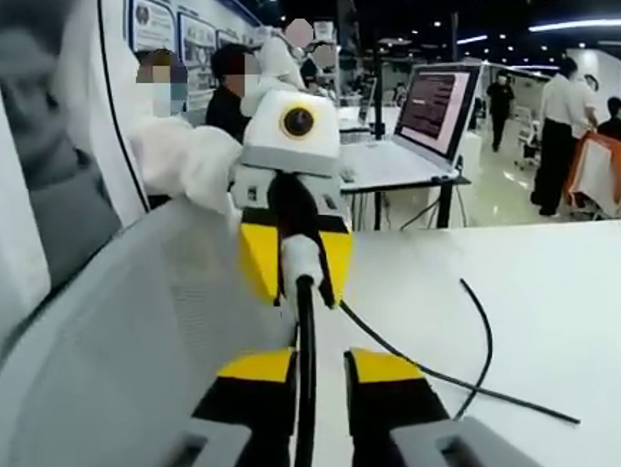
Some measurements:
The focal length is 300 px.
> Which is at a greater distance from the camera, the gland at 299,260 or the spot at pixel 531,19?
the spot at pixel 531,19
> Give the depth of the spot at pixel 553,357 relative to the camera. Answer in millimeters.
304mm
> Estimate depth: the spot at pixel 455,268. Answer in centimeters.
53.2cm
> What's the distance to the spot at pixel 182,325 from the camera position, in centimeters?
27.2cm
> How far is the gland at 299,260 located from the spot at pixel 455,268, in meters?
0.473m
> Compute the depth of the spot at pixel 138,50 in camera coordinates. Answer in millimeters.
1608mm
